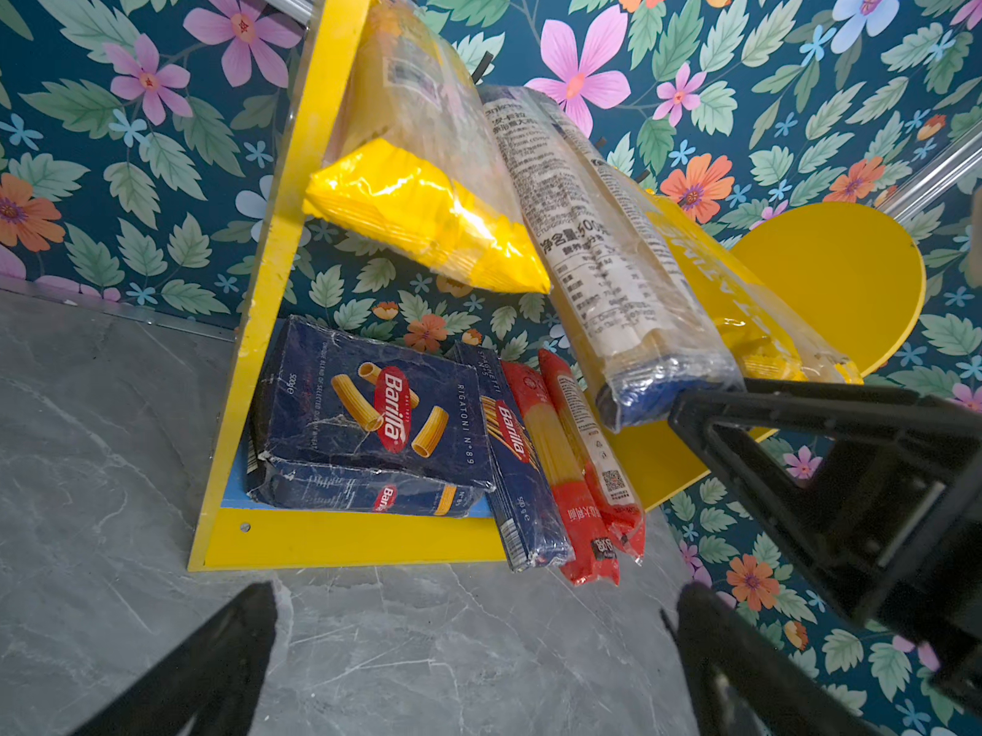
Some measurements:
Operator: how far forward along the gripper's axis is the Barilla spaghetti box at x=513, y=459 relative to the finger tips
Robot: 298 mm
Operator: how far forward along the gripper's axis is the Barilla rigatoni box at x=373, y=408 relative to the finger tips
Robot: 250 mm
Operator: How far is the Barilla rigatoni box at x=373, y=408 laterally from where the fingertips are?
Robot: 90 mm to the left
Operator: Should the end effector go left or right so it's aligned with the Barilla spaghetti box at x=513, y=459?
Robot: Right
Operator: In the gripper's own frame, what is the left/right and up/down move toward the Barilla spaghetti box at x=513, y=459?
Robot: 40 mm to the right / 191 mm down
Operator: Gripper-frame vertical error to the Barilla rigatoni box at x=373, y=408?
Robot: 101 mm down
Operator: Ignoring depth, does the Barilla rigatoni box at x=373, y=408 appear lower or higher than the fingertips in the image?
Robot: Higher
